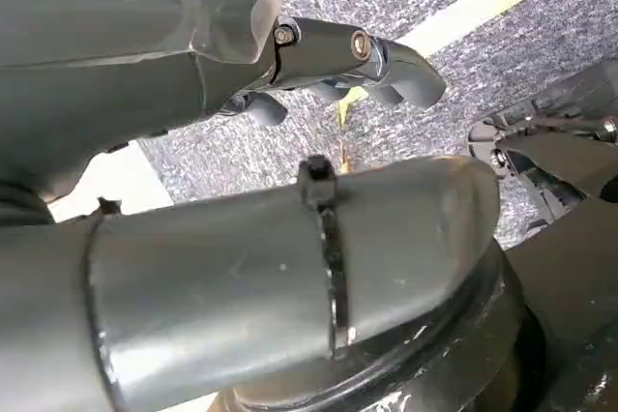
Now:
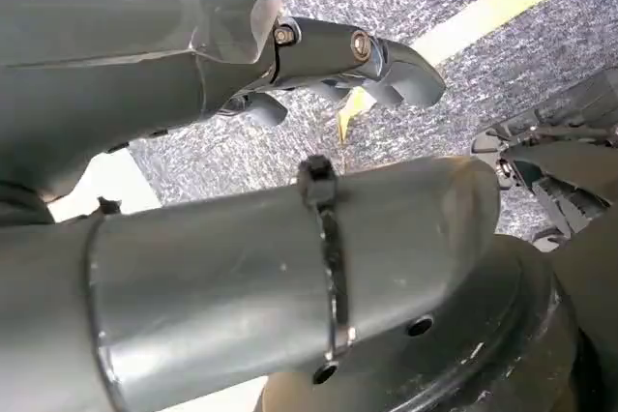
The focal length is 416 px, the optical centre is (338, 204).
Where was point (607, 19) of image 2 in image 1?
[607, 10]
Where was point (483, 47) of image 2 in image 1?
[482, 35]
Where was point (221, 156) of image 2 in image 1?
[222, 139]
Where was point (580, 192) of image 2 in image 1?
[563, 185]
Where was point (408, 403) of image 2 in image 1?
[355, 378]
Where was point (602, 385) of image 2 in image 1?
[544, 368]
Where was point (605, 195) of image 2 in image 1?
[585, 188]
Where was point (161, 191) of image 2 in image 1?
[163, 173]
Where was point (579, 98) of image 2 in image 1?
[576, 89]
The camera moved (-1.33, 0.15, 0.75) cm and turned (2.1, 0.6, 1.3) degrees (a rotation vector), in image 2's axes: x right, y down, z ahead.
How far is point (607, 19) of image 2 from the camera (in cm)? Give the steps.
In image 1: (607, 10)
Lens distortion: small
With the camera's turn undone = (607, 10) rotated by (-2.1, -0.6, -1.3) degrees = (592, 24)
Shift in x = 592 - 607 = -15 px
Pixels from centre = 592 - 338 = 254 px
Depth = (focal length · move right - pixels from centre · move ahead) / shift = (416 · (-1.33) - 254 · 0.75) / (-15) = (-553.28 - 190.5) / (-15) = -743.78 / (-15) = 49.6 cm
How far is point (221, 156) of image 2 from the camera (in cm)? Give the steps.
In image 1: (222, 139)
Lens distortion: small
With the camera's turn undone = (222, 139) rotated by (-2.1, -0.6, -1.3) degrees = (217, 157)
Shift in x = 217 - 221 = -4 px, too small to triangulate
Depth by eye ≈ 94.2 cm
